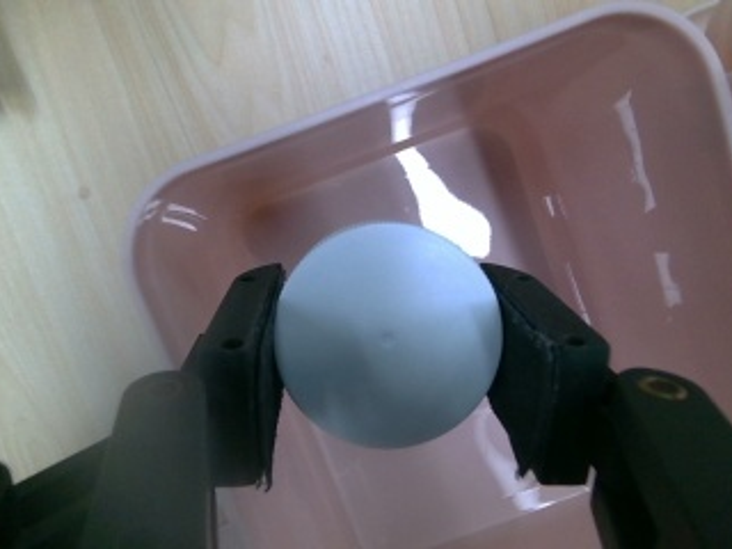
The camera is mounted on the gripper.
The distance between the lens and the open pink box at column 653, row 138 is 161 millimetres.
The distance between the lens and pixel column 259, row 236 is 250 millimetres.
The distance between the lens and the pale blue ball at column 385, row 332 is 85 millimetres.
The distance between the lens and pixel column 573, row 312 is 84 millimetres.
